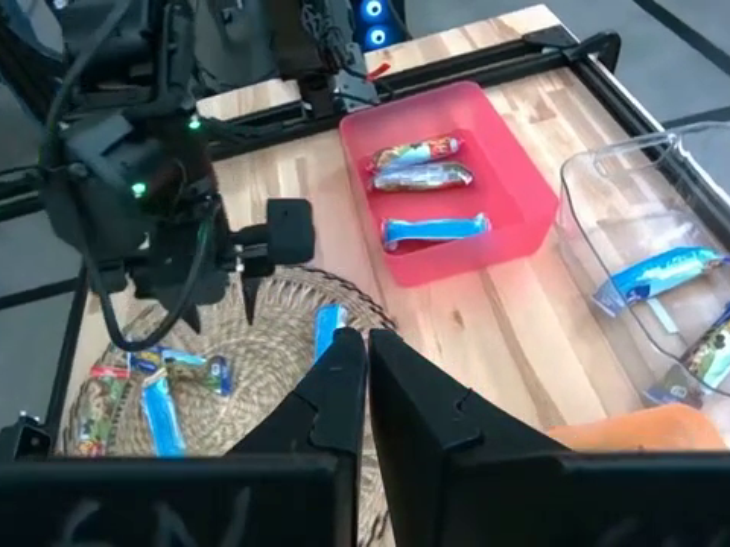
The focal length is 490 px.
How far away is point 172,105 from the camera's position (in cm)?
29.4

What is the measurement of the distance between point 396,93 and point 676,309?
47.5 cm

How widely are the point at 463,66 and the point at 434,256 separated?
0.40 metres

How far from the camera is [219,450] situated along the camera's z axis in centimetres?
46.5

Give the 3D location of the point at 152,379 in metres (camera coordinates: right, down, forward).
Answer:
(-0.224, 0.112, 0.507)

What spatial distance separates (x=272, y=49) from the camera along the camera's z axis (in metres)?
0.63

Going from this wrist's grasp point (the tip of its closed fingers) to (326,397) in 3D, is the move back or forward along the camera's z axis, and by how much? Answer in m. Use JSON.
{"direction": "back", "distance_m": 0.037}

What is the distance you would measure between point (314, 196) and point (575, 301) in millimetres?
344

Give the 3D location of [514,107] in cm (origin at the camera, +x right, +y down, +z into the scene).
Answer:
(20.8, -23.3, 70.6)

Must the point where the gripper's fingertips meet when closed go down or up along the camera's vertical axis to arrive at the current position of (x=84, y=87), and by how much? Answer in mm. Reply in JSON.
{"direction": "up", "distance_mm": 137}

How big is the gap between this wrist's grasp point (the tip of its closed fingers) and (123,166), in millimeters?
225

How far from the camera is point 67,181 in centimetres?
26.6

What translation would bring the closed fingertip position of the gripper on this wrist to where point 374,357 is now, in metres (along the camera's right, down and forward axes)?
(0.000, -0.002, -0.018)

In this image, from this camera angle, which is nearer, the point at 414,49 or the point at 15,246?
the point at 414,49

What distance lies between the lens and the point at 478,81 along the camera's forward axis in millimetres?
738

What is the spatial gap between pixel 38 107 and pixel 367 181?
0.44 m

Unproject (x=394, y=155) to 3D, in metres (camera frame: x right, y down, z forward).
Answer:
(0.037, -0.153, 0.648)

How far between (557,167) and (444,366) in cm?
30.5

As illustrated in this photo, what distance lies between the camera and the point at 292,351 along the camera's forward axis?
520mm

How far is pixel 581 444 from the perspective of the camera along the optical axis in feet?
1.28

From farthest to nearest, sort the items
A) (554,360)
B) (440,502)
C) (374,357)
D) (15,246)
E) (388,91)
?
(15,246)
(388,91)
(554,360)
(374,357)
(440,502)

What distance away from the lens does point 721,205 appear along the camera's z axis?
535mm

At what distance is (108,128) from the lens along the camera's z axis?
0.27 metres

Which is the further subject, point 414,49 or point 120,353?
point 414,49

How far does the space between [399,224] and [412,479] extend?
50.2 centimetres

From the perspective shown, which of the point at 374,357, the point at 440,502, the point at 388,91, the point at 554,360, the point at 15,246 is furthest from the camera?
the point at 15,246

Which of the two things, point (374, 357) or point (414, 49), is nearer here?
point (374, 357)
